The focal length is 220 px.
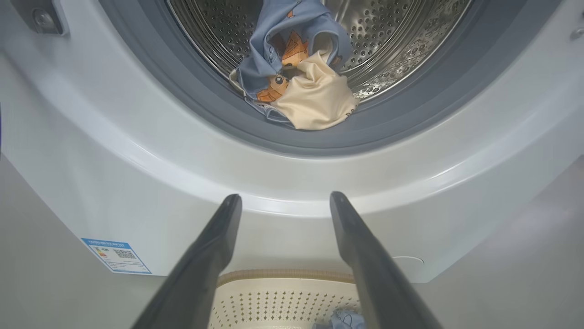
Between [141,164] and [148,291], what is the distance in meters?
0.283

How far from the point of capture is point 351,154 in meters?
0.237

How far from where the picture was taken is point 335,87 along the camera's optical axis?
0.227m

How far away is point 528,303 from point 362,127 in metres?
0.575

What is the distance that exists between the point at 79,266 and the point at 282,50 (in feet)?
1.650

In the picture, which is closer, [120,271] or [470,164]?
[470,164]

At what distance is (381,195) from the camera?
267 millimetres

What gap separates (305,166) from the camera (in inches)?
9.64

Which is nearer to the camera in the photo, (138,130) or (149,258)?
(138,130)

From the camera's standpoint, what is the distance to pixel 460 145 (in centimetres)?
22.7

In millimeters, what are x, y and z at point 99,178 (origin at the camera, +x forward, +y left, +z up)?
(222, 193, -19)

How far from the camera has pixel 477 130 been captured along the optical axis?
216 mm

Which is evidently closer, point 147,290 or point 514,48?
point 514,48

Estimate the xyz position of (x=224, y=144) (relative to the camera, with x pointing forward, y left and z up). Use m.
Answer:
(0.222, 0.065, 0.015)

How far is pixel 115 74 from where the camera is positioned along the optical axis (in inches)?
6.73

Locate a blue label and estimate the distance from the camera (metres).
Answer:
(116, 256), 0.323 metres

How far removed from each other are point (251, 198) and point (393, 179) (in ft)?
0.542

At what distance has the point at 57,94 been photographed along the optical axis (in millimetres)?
170
